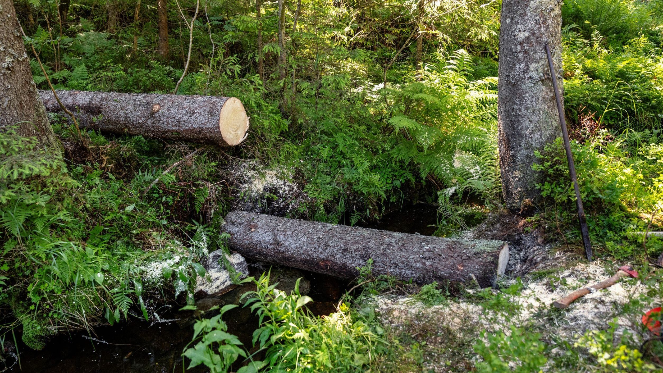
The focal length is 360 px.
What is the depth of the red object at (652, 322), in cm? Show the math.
Edges: (656, 307), (656, 334)
Actual size ≈ 16.0 cm
Size in the image = 334 - 307 = 27 px
Depth = focal length × actual size / size in the image = 360 × 16.0 / 27 = 213.3 cm
